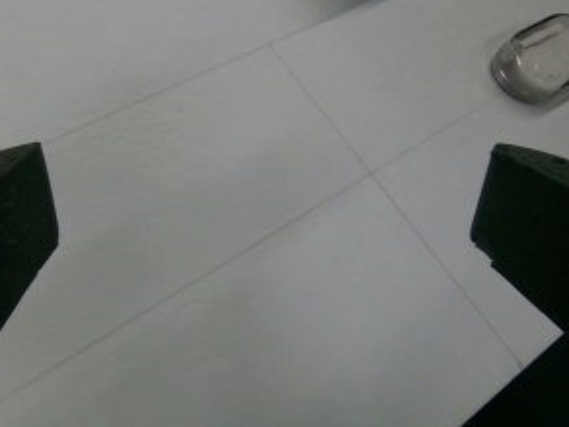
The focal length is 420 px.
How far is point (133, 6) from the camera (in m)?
0.24
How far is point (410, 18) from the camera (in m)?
0.26
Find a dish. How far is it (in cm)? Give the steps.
Pixel: (550, 55)
Edge pixels: (530, 26), (567, 86)
Size in the image = sqrt((567 - 530)^2 + (86 - 26)^2) = 70 px
Real size ≈ 4.1 cm
Distance from the camera = focal length * real size / size in the image = 420 * 4.1 / 70 = 24.6 cm
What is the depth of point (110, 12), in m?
0.23
